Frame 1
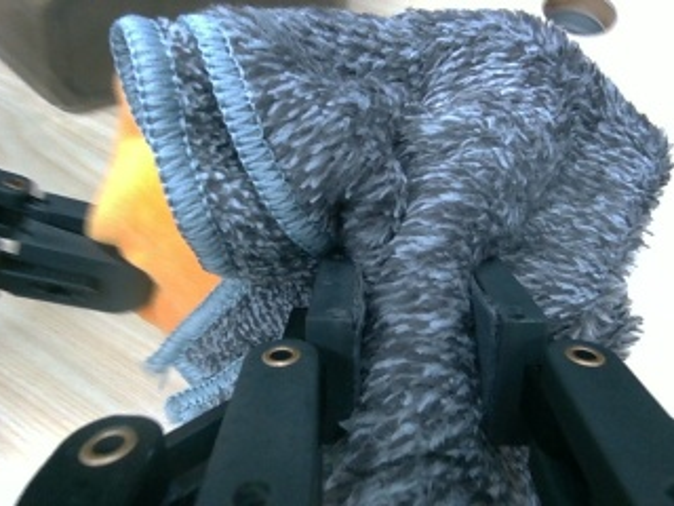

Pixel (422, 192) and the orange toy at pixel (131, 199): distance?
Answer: 8.6 centimetres
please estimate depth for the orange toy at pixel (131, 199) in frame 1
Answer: 13.3 centimetres
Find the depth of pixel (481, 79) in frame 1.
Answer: 10.0 centimetres
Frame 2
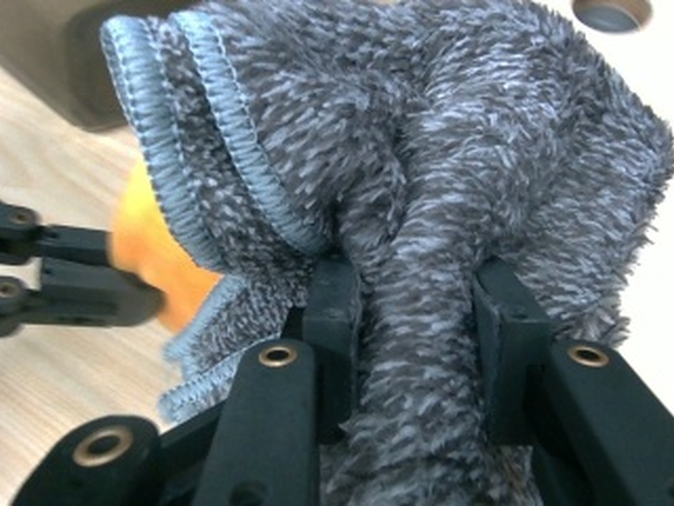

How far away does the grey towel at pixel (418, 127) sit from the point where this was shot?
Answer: 9.4 centimetres
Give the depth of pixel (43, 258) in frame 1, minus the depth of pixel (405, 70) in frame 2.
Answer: 4.0 centimetres
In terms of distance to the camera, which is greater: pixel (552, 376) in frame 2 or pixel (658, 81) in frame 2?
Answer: Pixel (658, 81) in frame 2
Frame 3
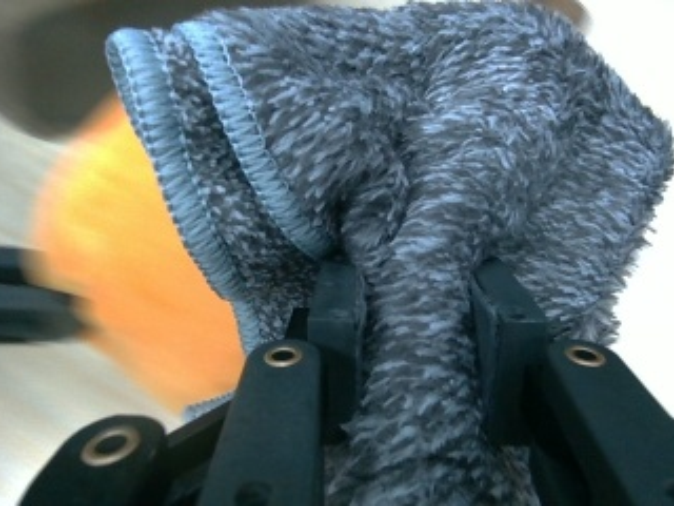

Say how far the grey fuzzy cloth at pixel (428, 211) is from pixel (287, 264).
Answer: 3.0 centimetres
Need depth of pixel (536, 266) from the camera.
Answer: 10.0 centimetres
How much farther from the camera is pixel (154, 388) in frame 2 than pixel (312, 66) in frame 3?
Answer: 12.8 centimetres
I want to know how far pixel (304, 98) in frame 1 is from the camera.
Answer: 8.6 centimetres
